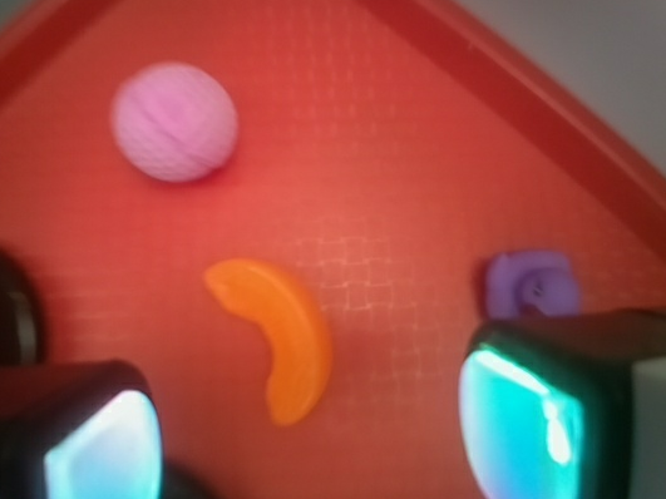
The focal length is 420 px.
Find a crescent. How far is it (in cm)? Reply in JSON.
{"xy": [276, 335], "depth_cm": 13.5}
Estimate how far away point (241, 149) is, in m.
0.16
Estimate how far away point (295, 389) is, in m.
0.13
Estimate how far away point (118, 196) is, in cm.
15.4
